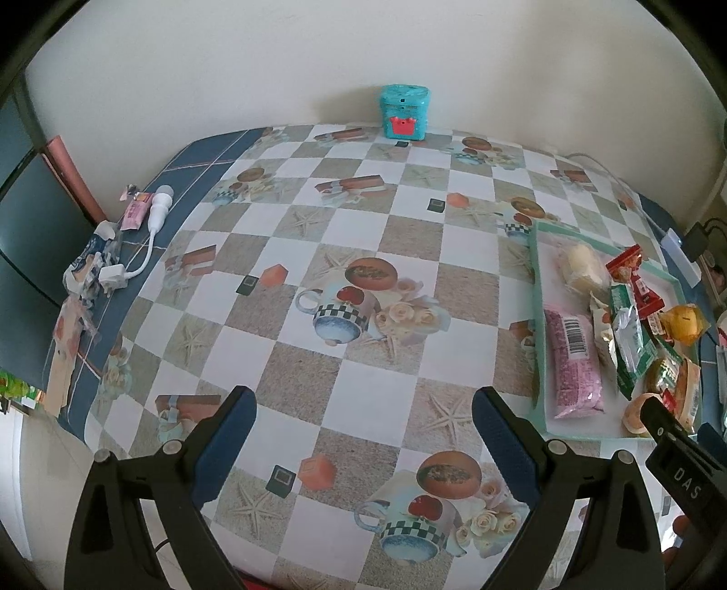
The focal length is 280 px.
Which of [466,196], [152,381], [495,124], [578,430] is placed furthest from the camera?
[495,124]

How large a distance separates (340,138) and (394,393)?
1.440ft

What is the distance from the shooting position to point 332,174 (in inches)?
14.61

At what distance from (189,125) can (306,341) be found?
71.2 cm

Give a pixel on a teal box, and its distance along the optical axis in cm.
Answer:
(404,111), 35.5 cm

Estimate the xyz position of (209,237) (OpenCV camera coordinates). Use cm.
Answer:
(-21.2, -10.3, 33.4)

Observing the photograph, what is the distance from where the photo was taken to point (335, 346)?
246 mm

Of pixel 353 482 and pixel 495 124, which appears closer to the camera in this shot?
pixel 353 482

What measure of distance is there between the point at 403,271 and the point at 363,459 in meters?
0.180

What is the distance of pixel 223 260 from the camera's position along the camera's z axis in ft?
1.014

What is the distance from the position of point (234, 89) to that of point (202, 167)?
20.4cm

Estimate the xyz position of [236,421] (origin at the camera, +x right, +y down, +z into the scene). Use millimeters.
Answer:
(-46, 40, 89)

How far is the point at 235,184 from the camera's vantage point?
39.3 centimetres

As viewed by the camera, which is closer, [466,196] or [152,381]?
[152,381]

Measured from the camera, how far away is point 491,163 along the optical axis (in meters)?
0.367

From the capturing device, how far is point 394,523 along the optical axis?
0.548 feet

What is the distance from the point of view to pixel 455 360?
0.229 m

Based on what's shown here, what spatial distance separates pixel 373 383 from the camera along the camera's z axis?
226 millimetres

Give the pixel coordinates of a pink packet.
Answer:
[575, 363]
